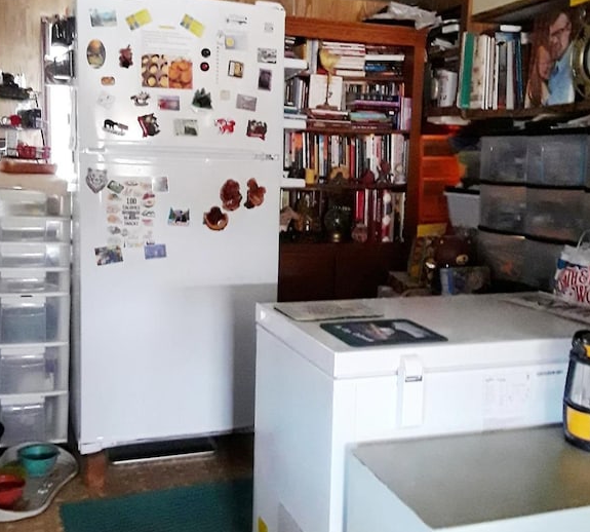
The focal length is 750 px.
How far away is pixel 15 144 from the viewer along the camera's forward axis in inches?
127

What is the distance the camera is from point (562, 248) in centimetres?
251

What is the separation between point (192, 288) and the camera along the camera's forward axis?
2.63m

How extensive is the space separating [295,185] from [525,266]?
0.97m

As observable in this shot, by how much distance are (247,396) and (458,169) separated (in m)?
1.58

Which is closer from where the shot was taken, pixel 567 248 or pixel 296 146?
pixel 567 248

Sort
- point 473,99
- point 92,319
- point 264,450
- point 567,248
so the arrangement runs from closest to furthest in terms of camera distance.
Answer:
point 264,450 < point 567,248 < point 92,319 < point 473,99

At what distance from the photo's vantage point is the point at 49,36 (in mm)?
3076

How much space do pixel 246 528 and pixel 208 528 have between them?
0.12 metres

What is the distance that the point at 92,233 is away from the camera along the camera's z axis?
8.15ft

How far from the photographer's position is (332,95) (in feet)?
11.1

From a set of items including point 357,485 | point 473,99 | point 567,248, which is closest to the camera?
point 357,485

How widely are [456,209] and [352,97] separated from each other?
2.37ft

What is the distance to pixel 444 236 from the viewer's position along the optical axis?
297 centimetres

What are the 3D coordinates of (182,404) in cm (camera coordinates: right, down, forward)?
(-40, 49, 267)

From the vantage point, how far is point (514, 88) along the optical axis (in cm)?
283

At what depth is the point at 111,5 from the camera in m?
2.41

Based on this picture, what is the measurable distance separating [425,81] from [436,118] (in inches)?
8.2

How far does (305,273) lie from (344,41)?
41.2 inches

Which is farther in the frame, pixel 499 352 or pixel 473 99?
pixel 473 99

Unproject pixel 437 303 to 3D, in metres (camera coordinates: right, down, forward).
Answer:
(0.35, 0.09, 1.85)

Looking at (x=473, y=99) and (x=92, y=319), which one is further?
(x=473, y=99)

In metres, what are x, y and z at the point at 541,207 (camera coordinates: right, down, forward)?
(0.87, -0.20, 2.65)
